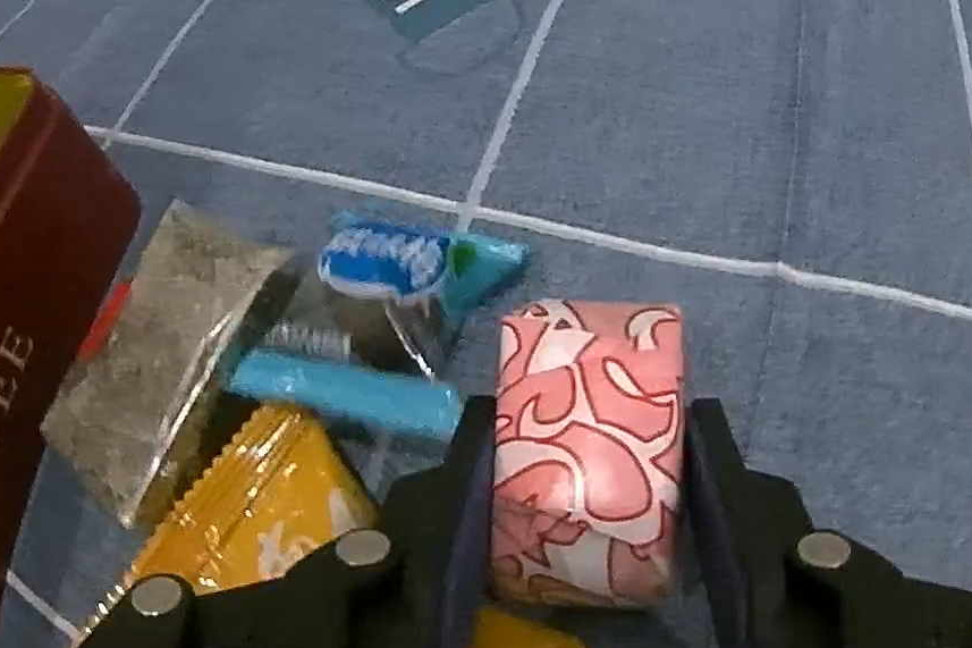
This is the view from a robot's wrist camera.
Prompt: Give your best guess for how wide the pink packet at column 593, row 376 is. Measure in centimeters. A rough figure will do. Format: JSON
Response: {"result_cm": 3}

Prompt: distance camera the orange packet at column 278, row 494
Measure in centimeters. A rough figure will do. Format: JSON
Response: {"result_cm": 10}

